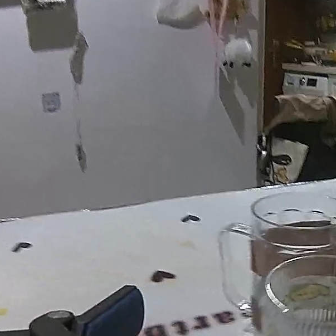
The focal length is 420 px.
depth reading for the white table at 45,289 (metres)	0.45
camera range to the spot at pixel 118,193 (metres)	1.32
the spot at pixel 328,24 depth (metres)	3.26
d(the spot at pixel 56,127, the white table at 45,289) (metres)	0.85
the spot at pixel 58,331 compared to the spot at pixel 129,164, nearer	spot at pixel 58,331
